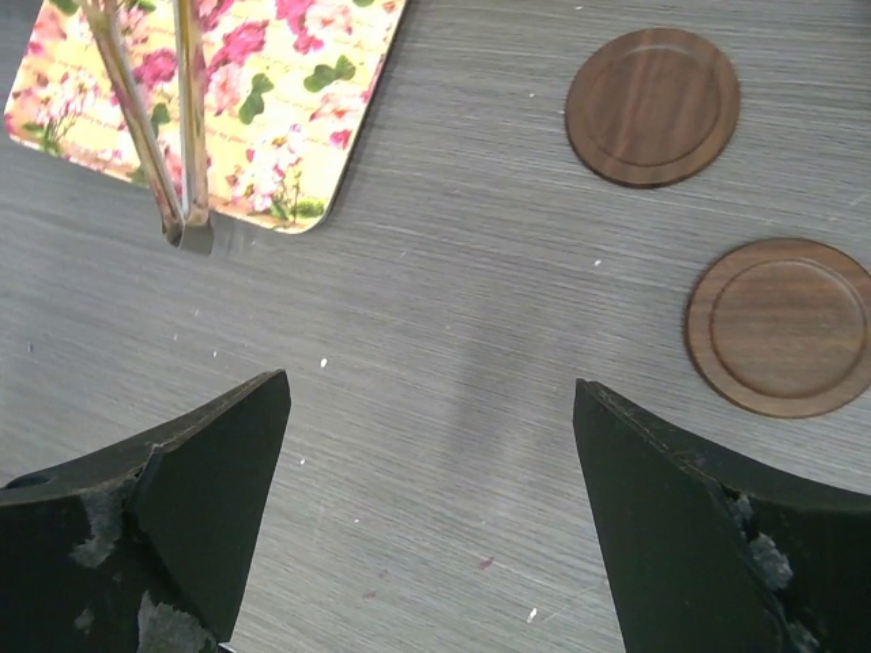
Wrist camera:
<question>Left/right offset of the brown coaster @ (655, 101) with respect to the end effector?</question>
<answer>Right: 4.7 inches.</answer>
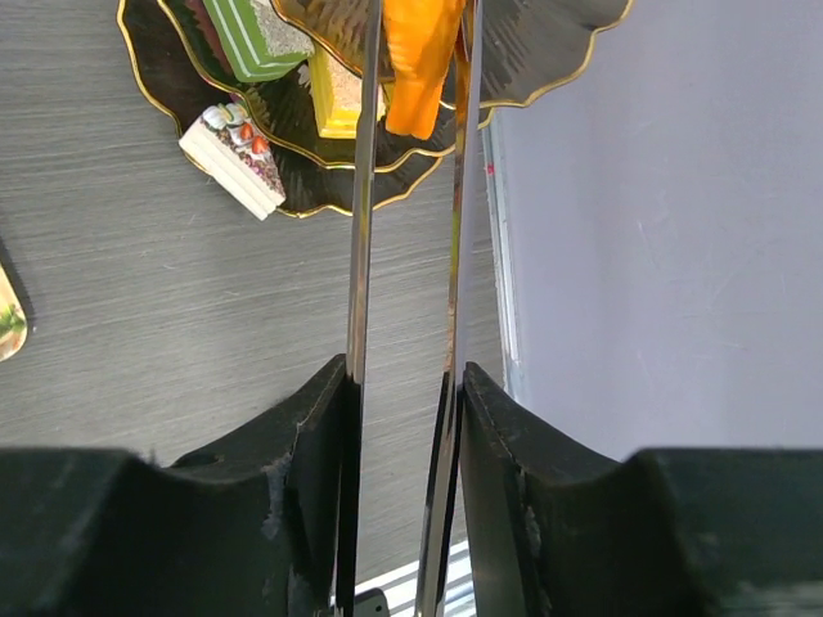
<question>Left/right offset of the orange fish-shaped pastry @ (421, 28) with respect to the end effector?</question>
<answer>Right: 0.2 inches.</answer>
